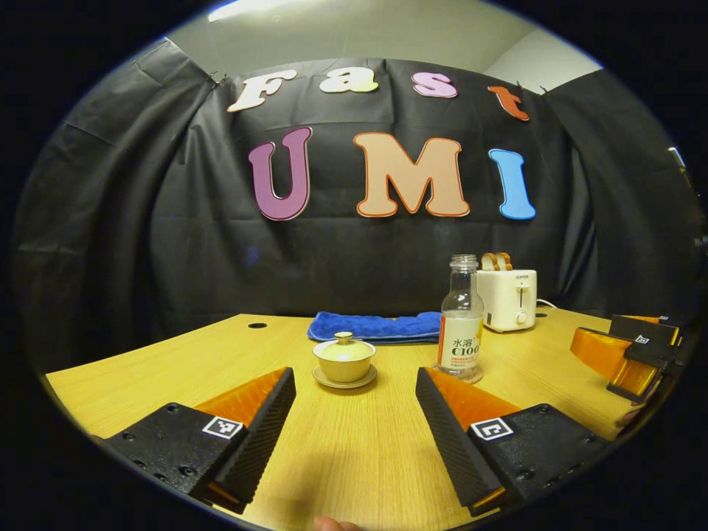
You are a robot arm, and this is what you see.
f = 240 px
Input: Report the depth value at the spot at 497,371. In inches, please. No need to be exact.
Output: Approximately 11 inches.
Input: Which object lies further away from the lens, the spot at 443,214 or the spot at 530,313?
Output: The spot at 443,214.
Input: I'd like the distance from the camera to the spot at 323,245. In inches, please. No need to be exact.
Output: Approximately 27 inches.
Input: The spot at 377,135 — depth? In inches, please. No need to be exact.
Output: Approximately 24 inches.
Input: How much distance separates the camera from the spot at 409,98? In inches, please. No need to be exact.
Output: Approximately 25 inches.
